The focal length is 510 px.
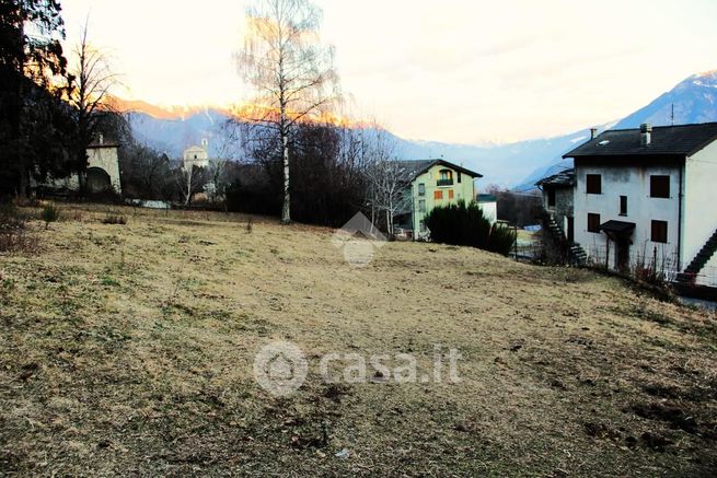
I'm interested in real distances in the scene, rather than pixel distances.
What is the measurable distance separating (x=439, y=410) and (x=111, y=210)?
16.8m

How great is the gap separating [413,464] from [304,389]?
4.54ft

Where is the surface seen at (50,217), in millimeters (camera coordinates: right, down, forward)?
(-6779, -482, 11250)

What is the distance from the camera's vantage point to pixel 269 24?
20.2 meters

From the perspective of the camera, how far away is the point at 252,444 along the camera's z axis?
357cm

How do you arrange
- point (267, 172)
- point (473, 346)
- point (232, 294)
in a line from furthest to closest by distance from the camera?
point (267, 172), point (232, 294), point (473, 346)

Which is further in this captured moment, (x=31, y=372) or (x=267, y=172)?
(x=267, y=172)

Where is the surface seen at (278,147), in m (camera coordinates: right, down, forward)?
(-3.18, -3.66, 20.31)

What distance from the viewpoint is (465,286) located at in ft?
32.9

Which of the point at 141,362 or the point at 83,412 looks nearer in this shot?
the point at 83,412

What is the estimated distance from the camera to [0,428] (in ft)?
11.1

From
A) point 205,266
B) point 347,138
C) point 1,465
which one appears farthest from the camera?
point 347,138

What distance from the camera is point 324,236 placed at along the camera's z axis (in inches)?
679

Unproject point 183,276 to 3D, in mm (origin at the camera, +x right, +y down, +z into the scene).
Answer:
(-2772, 589, 8078)

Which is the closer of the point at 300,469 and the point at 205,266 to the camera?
the point at 300,469

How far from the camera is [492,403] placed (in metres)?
4.58

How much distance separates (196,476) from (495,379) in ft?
10.2

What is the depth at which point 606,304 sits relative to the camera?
898 cm

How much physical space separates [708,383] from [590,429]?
206 centimetres

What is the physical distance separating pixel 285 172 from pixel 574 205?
21.0 meters

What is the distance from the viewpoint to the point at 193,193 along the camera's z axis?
46000 mm

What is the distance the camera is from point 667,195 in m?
26.4

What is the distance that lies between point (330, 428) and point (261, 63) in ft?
61.1
